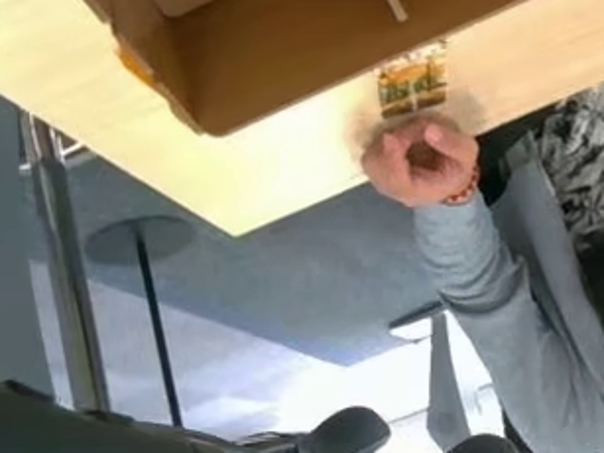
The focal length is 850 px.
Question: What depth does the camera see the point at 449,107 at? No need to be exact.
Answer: About 67cm.

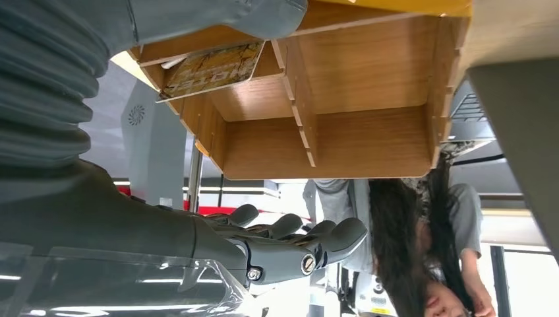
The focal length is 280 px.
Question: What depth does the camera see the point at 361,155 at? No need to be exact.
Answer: About 25cm.

